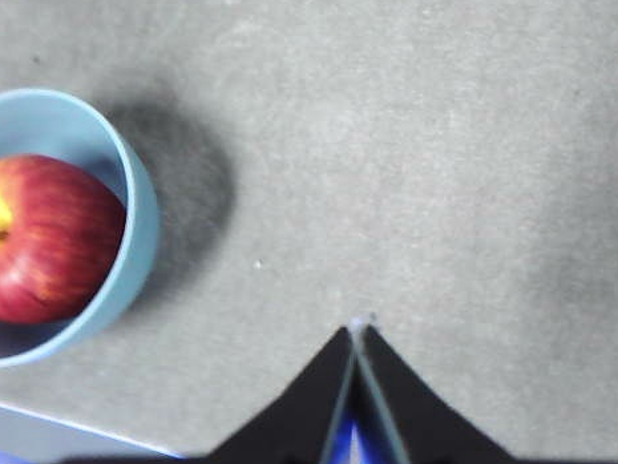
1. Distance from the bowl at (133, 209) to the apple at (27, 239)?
4.1 cm
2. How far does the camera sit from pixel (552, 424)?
23.6 cm
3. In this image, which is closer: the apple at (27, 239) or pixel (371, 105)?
the apple at (27, 239)
